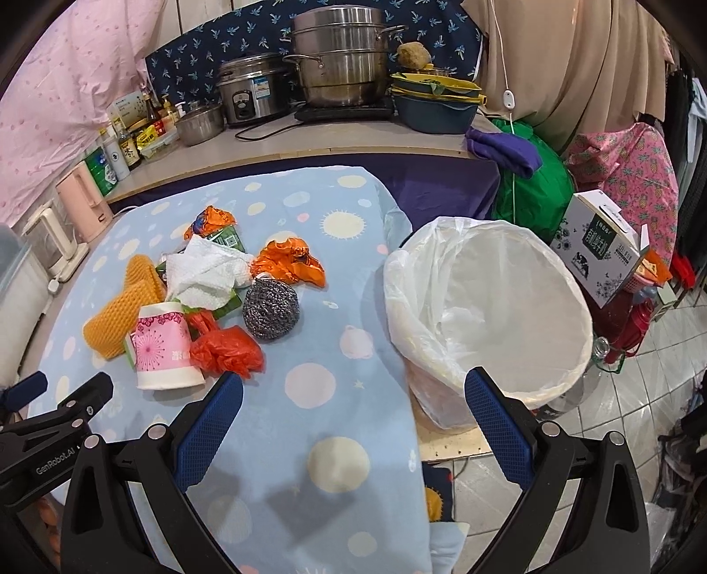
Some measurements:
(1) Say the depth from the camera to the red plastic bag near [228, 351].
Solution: Approx. 230 millimeters.
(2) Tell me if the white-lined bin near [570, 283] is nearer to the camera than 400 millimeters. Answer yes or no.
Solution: Yes.
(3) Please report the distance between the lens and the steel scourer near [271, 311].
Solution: Approx. 250 millimeters.
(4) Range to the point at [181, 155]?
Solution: Approx. 678 millimeters.
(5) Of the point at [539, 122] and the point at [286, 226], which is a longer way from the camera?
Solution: The point at [539, 122].
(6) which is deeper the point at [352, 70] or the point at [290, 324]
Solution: The point at [352, 70].
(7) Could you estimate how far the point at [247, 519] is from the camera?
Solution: Approx. 163 millimeters.
